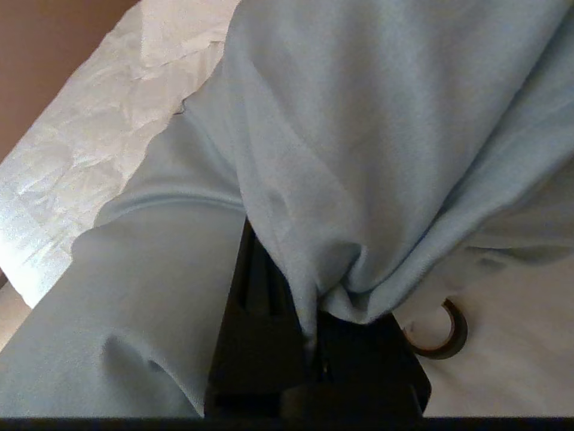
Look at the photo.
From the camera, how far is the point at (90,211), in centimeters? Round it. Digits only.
73
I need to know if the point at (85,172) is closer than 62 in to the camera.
yep
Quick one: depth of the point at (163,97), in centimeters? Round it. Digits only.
87
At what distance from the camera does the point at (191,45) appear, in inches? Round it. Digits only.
35
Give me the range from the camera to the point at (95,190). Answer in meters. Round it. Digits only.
0.77
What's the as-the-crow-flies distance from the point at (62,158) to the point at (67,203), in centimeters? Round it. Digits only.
23
